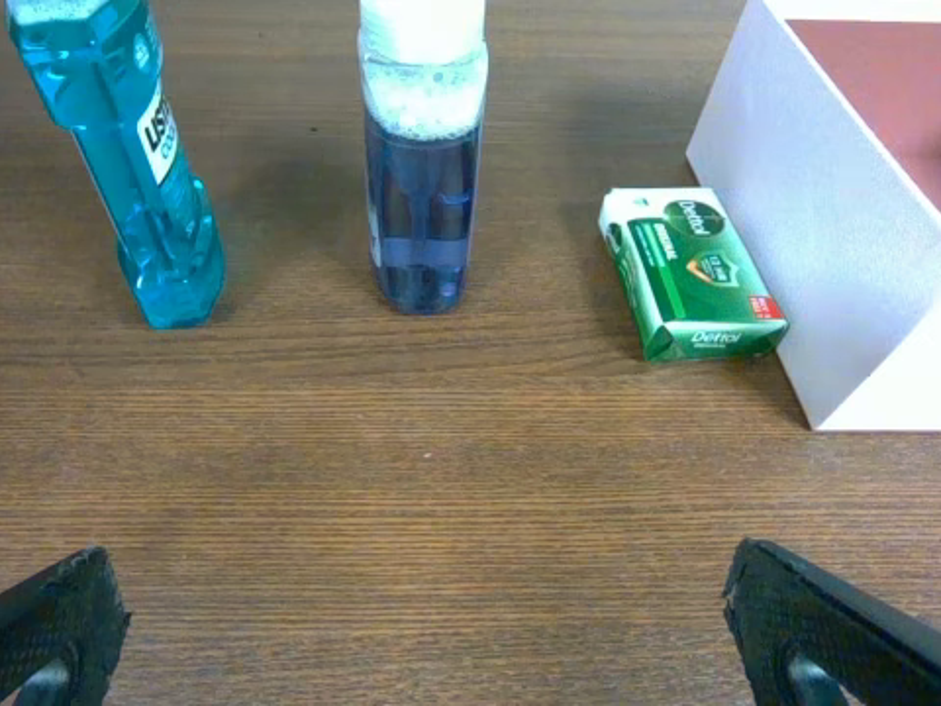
Input: Is the box seen at column 873, row 150 located on the left relative to the gripper in this image? Reply YES or NO.
Output: NO
Input: How far must you still advance to be level with the box seen at column 873, row 150?
Output: about 15.7 cm
Input: How far away does the green packet seen at column 708, row 314 sit from the point where this was shot?
Output: about 25.9 cm
Input: Is the green packet seen at column 708, row 314 right of the gripper or left of it?
Output: right
